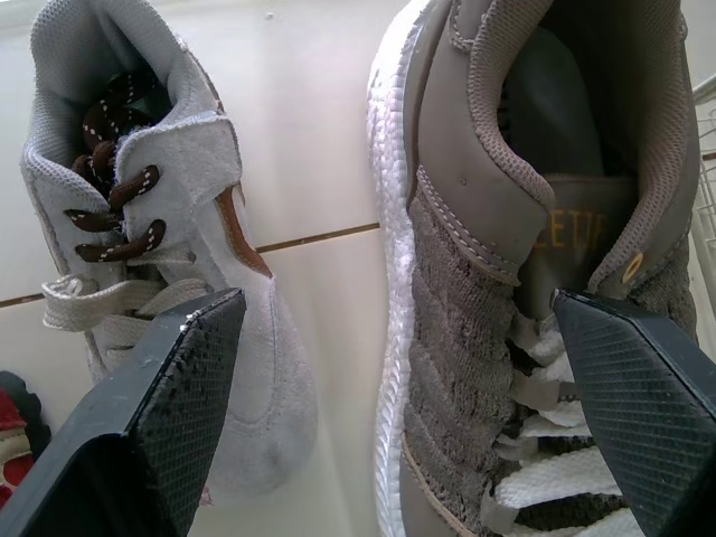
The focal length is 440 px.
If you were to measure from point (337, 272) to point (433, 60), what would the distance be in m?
0.092

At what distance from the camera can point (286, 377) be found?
151 millimetres

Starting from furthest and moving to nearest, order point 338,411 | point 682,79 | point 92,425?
point 338,411 → point 682,79 → point 92,425

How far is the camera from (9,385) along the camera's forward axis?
0.524 feet

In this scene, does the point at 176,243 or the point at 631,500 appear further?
the point at 176,243

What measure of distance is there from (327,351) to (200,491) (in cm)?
11.0

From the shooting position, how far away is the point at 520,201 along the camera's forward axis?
10.0 cm

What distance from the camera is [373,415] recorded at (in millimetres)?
179

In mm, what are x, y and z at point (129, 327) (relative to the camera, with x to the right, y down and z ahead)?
(-62, 16, 118)

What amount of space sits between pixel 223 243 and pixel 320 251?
60 mm

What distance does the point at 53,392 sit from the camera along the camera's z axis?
0.565ft

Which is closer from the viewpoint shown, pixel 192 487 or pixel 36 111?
pixel 192 487

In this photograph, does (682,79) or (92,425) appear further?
(682,79)

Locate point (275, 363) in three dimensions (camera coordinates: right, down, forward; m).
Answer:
(-0.028, 0.032, 0.146)

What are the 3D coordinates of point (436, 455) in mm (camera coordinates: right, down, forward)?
(23, 58, 136)

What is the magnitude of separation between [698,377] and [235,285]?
0.374ft

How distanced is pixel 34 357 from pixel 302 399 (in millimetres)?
111

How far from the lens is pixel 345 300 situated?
0.605 ft

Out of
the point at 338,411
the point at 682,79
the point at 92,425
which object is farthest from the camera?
the point at 338,411

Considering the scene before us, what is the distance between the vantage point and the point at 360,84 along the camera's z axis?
0.646ft

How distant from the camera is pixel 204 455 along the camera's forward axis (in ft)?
0.241

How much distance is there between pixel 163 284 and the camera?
0.125m

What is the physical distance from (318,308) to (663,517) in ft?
0.444
